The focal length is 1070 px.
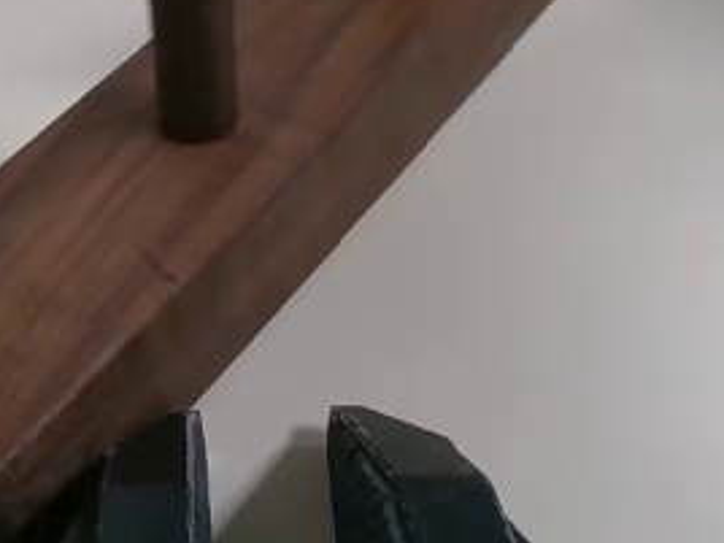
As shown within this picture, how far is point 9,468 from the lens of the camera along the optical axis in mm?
80

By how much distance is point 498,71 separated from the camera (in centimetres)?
14.9

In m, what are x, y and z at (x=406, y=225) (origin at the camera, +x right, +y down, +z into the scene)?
(0.005, -0.005, 0.129)

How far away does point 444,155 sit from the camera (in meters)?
0.137

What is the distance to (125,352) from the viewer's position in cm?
9.0

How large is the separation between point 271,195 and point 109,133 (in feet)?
0.063

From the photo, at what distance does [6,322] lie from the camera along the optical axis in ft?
0.295

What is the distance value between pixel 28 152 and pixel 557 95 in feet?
0.235

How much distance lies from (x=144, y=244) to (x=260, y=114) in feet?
0.068

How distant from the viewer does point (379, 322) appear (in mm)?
119

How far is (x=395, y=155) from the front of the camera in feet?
0.425

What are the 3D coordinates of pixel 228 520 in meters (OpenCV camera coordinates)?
(-0.012, 0.023, 0.099)

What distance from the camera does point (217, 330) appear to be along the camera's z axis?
0.345 ft

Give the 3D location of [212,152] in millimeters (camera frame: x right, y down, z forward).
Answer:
(-15, -12, 106)

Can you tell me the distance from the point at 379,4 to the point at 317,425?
1.91 inches

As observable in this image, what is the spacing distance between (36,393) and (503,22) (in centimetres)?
8.4

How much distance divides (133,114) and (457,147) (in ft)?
0.148

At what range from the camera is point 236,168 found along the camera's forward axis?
105 mm
